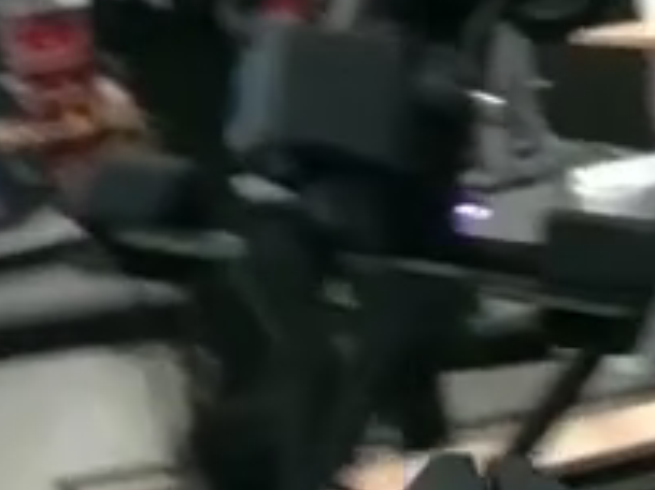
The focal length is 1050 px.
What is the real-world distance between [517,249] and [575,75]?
3.869 metres

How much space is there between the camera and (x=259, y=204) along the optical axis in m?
0.316

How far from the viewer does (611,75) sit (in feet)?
12.653

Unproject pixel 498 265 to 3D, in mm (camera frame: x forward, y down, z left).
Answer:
(313, 7, -52)

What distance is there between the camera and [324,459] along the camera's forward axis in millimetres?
308

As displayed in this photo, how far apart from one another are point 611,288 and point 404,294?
6.1 centimetres

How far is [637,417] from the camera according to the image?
0.845 metres

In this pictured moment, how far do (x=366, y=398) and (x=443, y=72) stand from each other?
9.7 cm

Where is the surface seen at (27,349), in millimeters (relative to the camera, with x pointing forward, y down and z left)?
(1096, 110, 308)

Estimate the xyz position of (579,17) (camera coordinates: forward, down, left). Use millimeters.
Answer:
(323, -69, -78)

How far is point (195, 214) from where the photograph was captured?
343 mm

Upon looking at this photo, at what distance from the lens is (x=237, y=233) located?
328 mm

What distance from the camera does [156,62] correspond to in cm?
57.7

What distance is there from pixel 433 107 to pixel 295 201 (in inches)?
2.07

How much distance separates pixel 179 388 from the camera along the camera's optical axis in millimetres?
667

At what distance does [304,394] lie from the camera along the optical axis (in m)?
0.311
